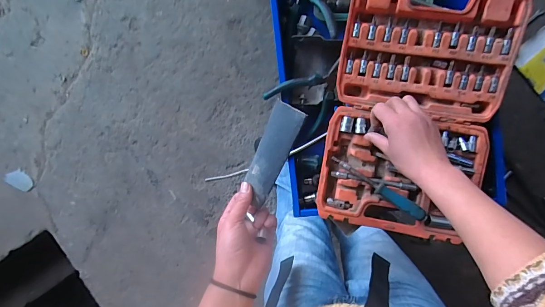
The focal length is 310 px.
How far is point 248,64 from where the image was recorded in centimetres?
123.7

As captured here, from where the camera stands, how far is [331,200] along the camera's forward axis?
20.82 inches

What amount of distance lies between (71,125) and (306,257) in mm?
1294

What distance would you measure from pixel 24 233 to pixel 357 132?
5.769 ft

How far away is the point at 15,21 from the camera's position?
1483mm

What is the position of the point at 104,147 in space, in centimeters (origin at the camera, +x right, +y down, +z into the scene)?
(-74.4, -2.7, 138.8)

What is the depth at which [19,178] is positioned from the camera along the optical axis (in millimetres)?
1511

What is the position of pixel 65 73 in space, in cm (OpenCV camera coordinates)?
(-94.4, -36.2, 142.4)

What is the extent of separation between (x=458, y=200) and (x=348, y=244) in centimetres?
54.4

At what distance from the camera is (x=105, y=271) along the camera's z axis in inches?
57.65

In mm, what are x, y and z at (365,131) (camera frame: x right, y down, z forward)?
(150, -36, 505)

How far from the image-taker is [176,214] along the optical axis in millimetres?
1380

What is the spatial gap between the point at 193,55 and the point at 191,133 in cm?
32.2

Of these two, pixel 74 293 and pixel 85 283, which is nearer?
pixel 85 283

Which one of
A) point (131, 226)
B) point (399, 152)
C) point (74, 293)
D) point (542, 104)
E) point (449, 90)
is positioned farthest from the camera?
point (74, 293)

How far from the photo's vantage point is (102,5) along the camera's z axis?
134.6cm

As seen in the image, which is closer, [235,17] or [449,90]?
[449,90]

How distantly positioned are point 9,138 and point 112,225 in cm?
69.1

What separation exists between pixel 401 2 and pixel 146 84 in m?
1.141

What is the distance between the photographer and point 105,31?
1.345 m

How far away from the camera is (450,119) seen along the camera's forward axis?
1.587 feet

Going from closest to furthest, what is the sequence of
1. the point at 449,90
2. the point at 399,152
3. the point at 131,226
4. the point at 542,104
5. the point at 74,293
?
the point at 399,152
the point at 449,90
the point at 542,104
the point at 131,226
the point at 74,293

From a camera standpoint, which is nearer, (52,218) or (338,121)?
(338,121)
